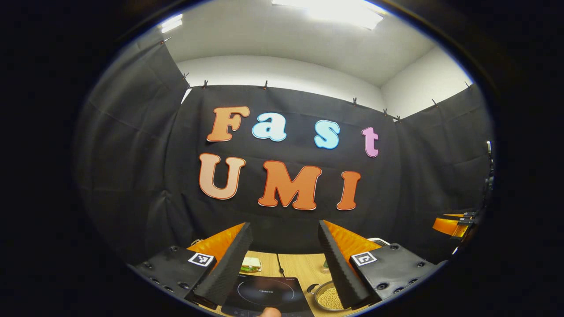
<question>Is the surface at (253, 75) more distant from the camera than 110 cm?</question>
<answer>yep</answer>
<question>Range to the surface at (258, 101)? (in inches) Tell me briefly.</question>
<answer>Seen from the camera, the surface at (258, 101) lies at a depth of 37.5 in.</answer>
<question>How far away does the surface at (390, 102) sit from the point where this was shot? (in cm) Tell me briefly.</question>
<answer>The distance from the camera to the surface at (390, 102) is 162.1 cm.</answer>
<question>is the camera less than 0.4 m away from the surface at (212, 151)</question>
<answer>nope</answer>
